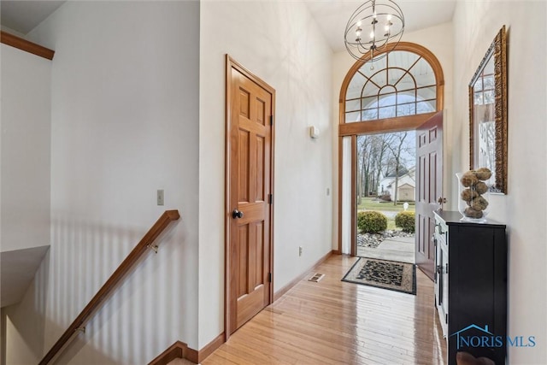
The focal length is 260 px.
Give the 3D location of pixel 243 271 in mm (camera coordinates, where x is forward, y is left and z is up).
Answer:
(2299, 269, -789)

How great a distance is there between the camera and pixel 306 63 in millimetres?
3537

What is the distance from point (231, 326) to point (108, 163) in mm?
1791

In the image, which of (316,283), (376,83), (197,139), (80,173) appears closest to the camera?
(197,139)

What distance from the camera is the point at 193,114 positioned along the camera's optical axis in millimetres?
1808

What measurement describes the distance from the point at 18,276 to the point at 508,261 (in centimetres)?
462

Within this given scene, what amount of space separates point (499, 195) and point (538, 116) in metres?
0.70

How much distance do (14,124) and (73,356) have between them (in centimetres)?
251

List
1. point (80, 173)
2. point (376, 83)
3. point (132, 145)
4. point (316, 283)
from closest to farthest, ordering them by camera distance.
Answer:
point (132, 145)
point (80, 173)
point (316, 283)
point (376, 83)

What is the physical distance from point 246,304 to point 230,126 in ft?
5.13

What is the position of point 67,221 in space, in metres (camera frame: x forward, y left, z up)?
(2.76, 2.19, -0.42)

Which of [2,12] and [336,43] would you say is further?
[336,43]

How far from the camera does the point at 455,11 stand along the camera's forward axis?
3404 mm

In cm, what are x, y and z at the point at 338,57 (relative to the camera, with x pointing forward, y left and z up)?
(455, -115, 219)

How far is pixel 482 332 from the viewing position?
1.50 meters

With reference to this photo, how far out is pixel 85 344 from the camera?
255cm

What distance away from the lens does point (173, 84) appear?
1907 mm

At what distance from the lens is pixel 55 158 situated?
287 cm

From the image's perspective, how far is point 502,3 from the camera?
164 cm

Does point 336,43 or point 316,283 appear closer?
point 316,283

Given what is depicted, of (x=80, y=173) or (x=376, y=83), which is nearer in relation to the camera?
(x=80, y=173)

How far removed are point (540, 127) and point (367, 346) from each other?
1.78m

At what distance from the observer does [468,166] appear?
2.55 meters
